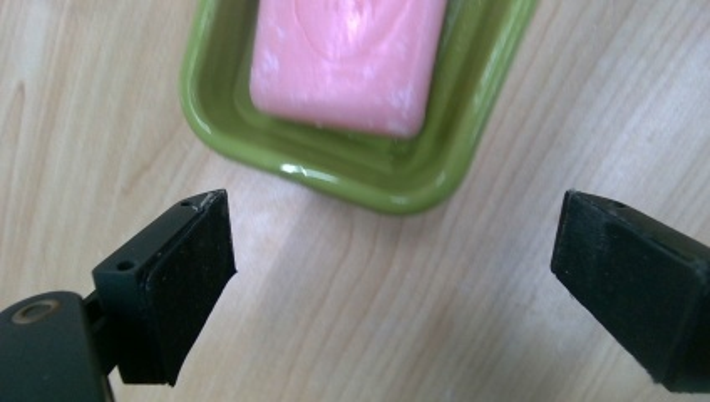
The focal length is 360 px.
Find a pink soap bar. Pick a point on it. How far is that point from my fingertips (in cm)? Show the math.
Where the fingertips would meet: at (387, 207), depth ≈ 11.2 cm
Pink soap bar: at (345, 51), depth ≈ 9.8 cm
Forward = object depth - fingertip depth = 9.8 - 11.2 = -1.4 cm
Right of the fingertips ≈ -1.2 cm
Down from the fingertips ≈ -4.3 cm
Total distance = sqrt(forward^2 + right^2 + down^2) = sqrt((-1.4)^2 + (-1.2)^2 + (-4.3)^2) = 4.7 cm
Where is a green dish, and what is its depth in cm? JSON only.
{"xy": [392, 175], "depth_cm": 11.8}
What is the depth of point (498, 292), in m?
0.15
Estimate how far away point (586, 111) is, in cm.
13.4
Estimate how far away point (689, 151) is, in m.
0.13
